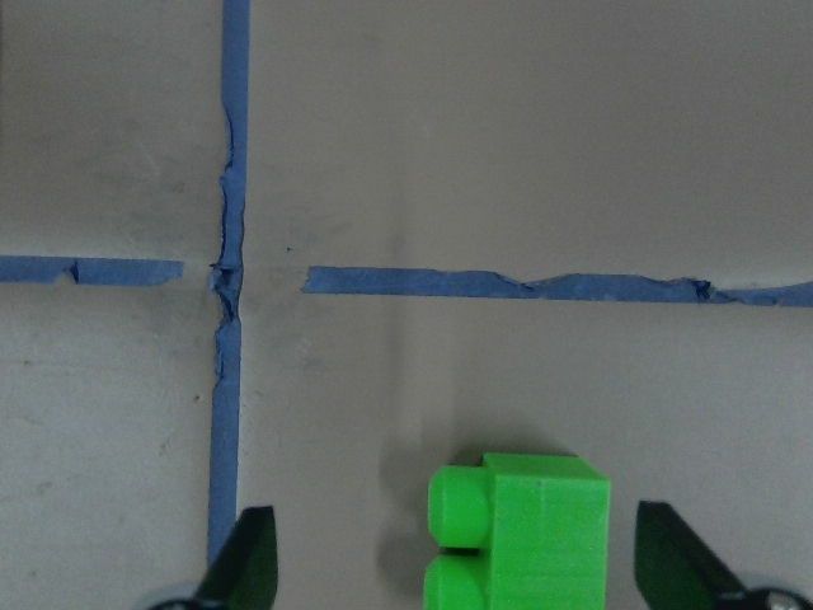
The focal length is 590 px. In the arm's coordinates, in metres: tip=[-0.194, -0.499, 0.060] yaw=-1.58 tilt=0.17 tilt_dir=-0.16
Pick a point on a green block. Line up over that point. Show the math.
Green block: at (517, 521)
Where the gripper would land: (441, 483)
Error right in the picture ≈ 0.023 m
Error up in the picture ≈ -0.010 m
Picture right, in the arm's axes = (cos(yaw), sin(yaw)) = (cos(-1.58), sin(-1.58)) = (-0.009, -1.000)
Picture up, in the arm's axes = (-sin(yaw), cos(yaw)) = (1.000, -0.009)
Move = error right · picture right + error up · picture up = 0.023 · (-0.009, -1.000) + (-0.010) · (1.000, -0.009) = (-0.010, -0.023) m
Target = tip + move = (-0.194, -0.499) + (-0.010, -0.023) = (-0.204, -0.522) m
Distance to move = √((-0.010)² + (-0.023)²) = 0.025 m
Lined up before the move (within 0.02 m)? 0.025 ≥ 0.02, so no
